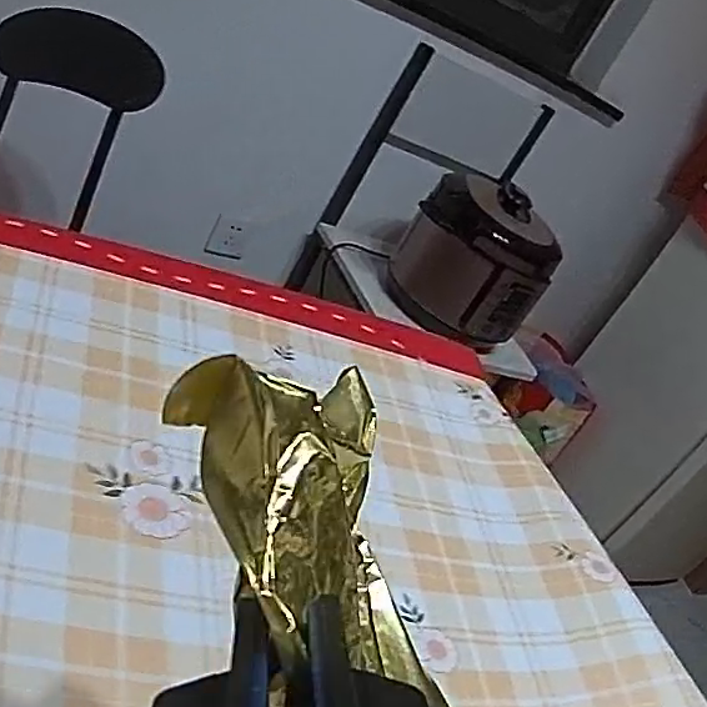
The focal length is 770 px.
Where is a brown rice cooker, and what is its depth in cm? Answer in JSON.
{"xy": [479, 256], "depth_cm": 127.0}
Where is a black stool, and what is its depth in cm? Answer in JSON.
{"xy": [83, 54], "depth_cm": 91.5}
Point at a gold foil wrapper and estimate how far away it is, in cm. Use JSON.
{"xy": [264, 415], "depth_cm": 13.6}
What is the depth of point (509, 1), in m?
1.442
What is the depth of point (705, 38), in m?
1.411
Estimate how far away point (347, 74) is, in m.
1.338
